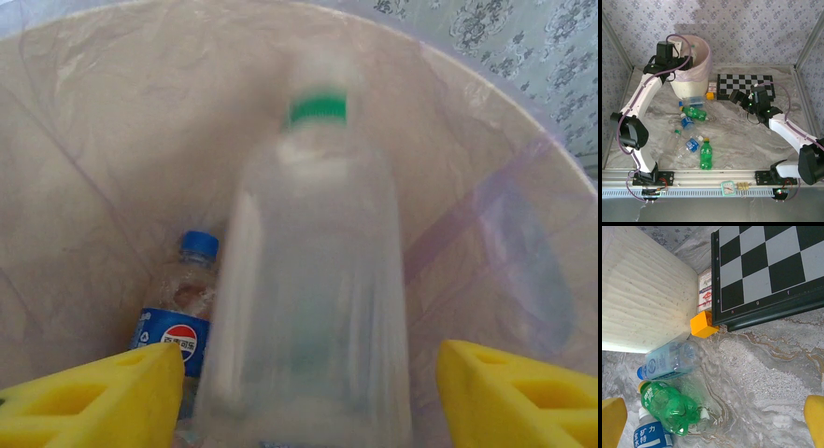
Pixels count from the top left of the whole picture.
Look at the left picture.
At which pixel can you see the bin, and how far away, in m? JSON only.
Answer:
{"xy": [112, 112], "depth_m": 0.199}

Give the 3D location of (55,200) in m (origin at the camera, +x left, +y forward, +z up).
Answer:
(0.136, 0.199, 0.013)

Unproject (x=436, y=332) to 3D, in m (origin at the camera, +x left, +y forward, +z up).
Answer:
(-0.081, 0.223, -0.066)

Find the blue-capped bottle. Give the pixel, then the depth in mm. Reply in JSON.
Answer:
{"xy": [178, 317], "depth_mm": 268}

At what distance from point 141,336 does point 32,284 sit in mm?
88

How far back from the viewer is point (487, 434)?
68mm

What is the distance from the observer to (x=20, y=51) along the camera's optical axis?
15.2 centimetres

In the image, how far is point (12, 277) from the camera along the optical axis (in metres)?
0.179

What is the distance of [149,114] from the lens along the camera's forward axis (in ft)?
0.705

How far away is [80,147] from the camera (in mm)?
196

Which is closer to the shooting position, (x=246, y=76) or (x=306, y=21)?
(x=306, y=21)

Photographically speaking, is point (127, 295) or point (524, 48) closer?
point (127, 295)

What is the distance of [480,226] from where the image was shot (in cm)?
18.9

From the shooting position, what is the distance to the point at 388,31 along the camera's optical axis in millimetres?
185

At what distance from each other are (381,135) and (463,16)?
208 millimetres

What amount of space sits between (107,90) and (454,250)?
0.683 feet

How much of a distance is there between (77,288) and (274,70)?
187 mm

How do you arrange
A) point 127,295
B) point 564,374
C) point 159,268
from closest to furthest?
point 564,374
point 127,295
point 159,268

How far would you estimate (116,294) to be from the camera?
277 millimetres
